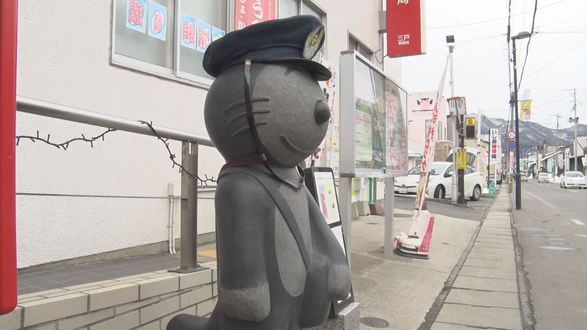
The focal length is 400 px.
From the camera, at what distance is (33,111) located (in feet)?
5.35

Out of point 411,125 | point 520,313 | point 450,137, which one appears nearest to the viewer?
point 520,313

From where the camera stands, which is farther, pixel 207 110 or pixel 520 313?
pixel 520 313

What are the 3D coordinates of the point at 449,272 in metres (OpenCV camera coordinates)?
(2.19, 1.51, 5.55)

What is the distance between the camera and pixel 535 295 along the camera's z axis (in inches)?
187

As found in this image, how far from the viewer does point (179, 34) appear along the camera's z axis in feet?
15.6

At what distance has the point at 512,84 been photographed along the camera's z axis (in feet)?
68.0

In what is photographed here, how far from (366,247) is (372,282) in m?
1.61

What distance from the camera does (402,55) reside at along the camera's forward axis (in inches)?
333

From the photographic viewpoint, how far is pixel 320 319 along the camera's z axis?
1.76 m

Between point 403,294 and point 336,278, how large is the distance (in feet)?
9.82

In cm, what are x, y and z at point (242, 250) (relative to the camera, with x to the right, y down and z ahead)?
(-20, 34, 156)

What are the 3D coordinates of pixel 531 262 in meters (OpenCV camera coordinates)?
(3.86, 1.58, 6.41)

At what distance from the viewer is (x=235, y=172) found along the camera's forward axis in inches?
67.7

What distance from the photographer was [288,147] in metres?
1.75

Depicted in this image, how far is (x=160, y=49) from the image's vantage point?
459 centimetres

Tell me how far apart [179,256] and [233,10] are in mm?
3352

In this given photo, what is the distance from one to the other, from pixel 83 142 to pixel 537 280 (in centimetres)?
580

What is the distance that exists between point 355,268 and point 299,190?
358 cm

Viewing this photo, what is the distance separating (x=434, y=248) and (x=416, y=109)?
95.6 feet

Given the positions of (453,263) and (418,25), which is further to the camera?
(418,25)

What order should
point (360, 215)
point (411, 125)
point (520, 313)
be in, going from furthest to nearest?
point (411, 125) > point (360, 215) > point (520, 313)

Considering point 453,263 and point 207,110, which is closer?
point 207,110
